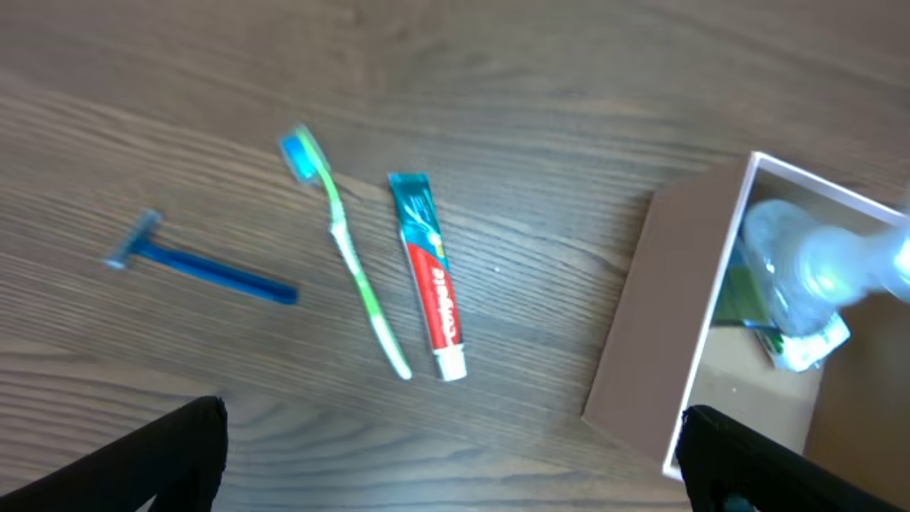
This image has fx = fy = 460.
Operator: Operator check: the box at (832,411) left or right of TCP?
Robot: Pretty sure it's right.
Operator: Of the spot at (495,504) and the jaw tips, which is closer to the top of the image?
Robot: The jaw tips are closer to the top edge than the spot at (495,504).
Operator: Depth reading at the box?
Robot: Depth: 13.6 inches.
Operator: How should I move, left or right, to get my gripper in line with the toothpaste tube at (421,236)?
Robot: Pretty sure it's left.
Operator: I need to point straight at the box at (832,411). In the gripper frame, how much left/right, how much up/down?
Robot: Move the gripper 11.3 inches right and 7.3 inches down.
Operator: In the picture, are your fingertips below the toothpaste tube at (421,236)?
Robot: Yes.
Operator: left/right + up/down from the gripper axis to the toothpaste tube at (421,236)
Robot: Move 0.9 inches left and 2.1 inches down.
